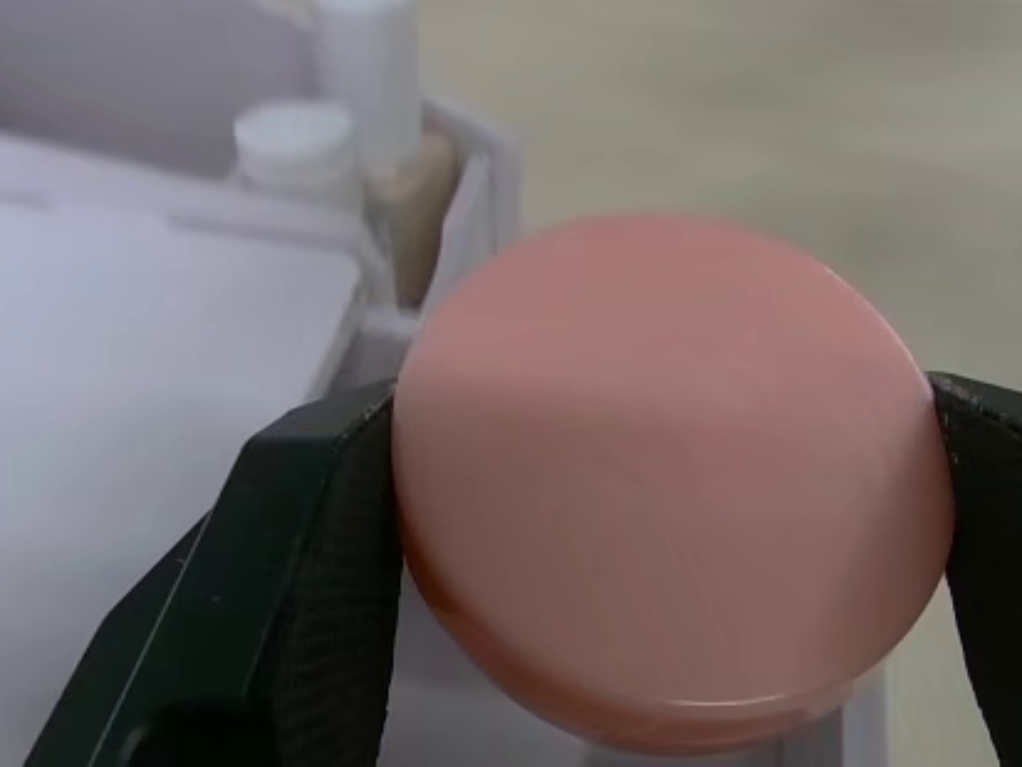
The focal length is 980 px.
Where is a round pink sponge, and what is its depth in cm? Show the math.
Location: (669, 481)
Edges: (401, 521), (942, 443)
Apparent span = √((942 − 401)² + (521 − 443)²) = 547 px
Real span ≈ 5.2 cm
Depth = focal length × real span ÷ apparent span = 980 × 5.2 ÷ 547 = 9.3 cm
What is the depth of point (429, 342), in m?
0.097
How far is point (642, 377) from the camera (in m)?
0.095
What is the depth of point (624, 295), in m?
0.101
